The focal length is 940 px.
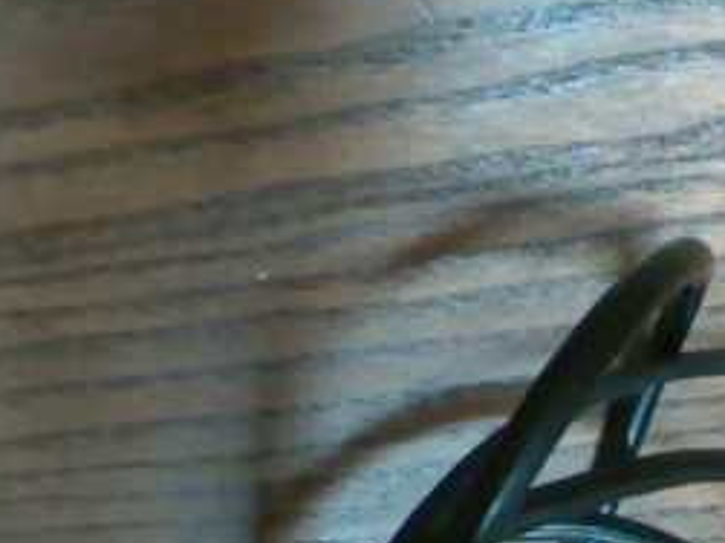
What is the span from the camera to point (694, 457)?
149 millimetres

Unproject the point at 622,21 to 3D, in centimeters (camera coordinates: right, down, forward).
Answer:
(3.6, -3.5, 13.0)

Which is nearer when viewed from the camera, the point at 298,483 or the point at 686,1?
the point at 686,1

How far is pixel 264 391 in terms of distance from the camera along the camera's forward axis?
0.481 feet

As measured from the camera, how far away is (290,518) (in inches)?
6.04

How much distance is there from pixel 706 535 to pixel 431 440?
5.1cm

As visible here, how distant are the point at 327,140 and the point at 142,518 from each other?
69mm

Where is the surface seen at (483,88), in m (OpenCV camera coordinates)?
(0.017, -0.026, 0.133)

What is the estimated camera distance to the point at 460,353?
0.476 feet

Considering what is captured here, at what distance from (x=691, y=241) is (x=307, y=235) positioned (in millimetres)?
57

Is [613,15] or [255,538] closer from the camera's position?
[613,15]

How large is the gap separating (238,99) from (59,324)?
0.144 ft

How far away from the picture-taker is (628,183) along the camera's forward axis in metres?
0.137

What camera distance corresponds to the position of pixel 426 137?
0.135m

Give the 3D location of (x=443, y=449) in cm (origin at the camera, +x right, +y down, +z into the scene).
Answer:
(1.3, 2.9, 15.0)

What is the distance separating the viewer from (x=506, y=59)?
0.132 metres

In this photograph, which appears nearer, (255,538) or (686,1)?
(686,1)

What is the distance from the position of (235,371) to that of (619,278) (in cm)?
6.0

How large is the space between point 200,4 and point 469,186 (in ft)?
0.148

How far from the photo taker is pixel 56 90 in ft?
0.434

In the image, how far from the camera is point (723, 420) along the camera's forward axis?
0.490ft
